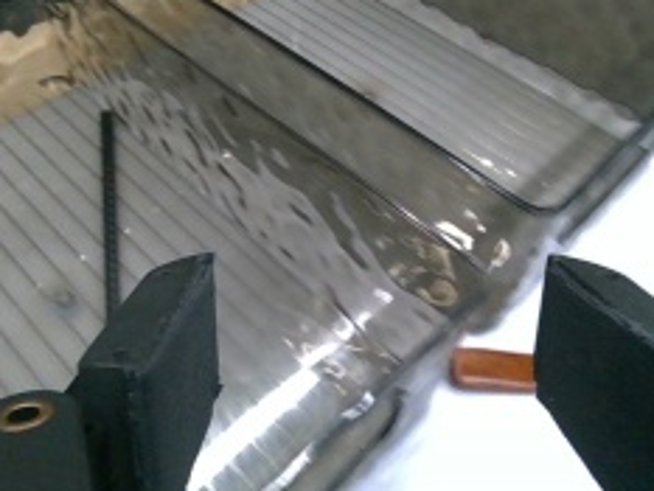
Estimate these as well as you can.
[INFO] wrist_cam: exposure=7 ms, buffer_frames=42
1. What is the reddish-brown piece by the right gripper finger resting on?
a white surface
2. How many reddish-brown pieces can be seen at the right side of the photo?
one
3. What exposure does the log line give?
7 ms
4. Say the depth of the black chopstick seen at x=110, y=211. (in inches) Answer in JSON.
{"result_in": 10.5}
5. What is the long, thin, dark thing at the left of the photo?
It looks like a thin black rod or stick with a textured surface.
